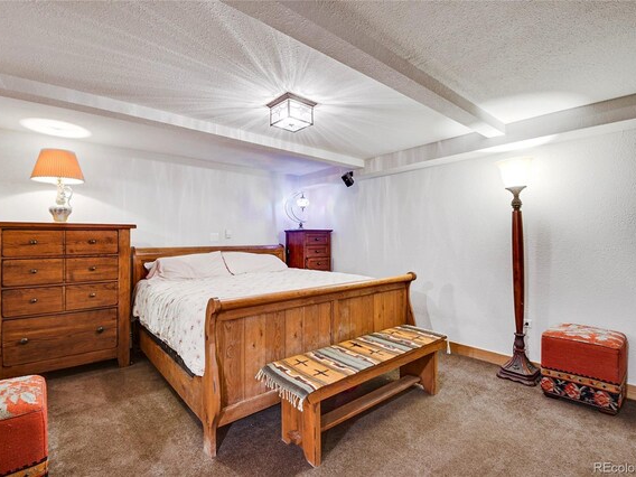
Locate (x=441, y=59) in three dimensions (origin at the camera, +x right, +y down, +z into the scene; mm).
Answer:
(682, -988, 1817)

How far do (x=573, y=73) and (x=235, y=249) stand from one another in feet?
11.8

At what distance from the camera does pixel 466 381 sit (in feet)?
9.10

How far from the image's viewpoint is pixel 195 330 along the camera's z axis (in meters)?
1.90

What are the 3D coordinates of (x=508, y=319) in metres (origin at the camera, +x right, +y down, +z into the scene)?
(1.79, 0.77, 3.12)

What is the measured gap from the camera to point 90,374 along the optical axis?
2759mm

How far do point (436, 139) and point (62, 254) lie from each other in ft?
11.6

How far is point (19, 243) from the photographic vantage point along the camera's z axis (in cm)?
247

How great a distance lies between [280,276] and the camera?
11.5 feet

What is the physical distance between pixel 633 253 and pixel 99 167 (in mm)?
4820

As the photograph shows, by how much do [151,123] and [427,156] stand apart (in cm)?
260

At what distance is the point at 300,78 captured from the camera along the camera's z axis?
79.1 inches

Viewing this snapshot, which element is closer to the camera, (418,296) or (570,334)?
(570,334)

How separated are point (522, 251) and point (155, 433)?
10.1ft

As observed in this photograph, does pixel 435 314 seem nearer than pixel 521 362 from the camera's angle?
No

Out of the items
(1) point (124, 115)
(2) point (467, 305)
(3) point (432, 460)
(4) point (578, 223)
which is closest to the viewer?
(3) point (432, 460)

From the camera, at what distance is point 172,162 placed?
12.6 ft

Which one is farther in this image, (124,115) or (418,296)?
(418,296)

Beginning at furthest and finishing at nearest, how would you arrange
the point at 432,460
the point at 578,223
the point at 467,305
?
1. the point at 467,305
2. the point at 578,223
3. the point at 432,460

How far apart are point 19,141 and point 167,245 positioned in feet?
5.37

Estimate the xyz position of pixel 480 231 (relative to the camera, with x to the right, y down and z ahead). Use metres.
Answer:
(1.63, -0.07, 3.30)

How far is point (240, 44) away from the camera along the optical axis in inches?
64.0

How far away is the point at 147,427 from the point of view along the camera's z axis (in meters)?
2.02
